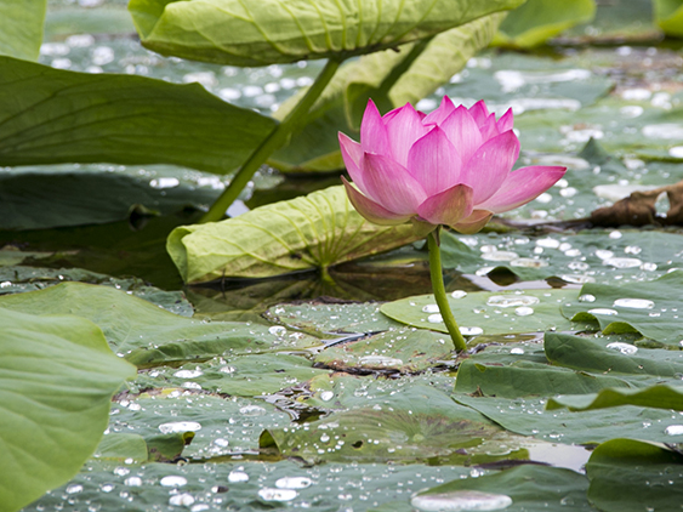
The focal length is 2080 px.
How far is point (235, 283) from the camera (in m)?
1.89
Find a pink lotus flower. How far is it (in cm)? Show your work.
Location: (439, 168)
Edge pixels: (346, 164), (564, 170)
Span in the image = sqrt((564 - 346)^2 + (170 - 164)^2) = 218 px
True span ≈ 16.5 cm
Depth = focal length * true span / span in the image = 2080 * 16.5 / 218 = 157.4 cm
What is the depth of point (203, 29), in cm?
175.2
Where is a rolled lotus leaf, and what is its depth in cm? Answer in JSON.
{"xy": [324, 7], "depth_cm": 175.7}
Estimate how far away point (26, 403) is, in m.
1.39
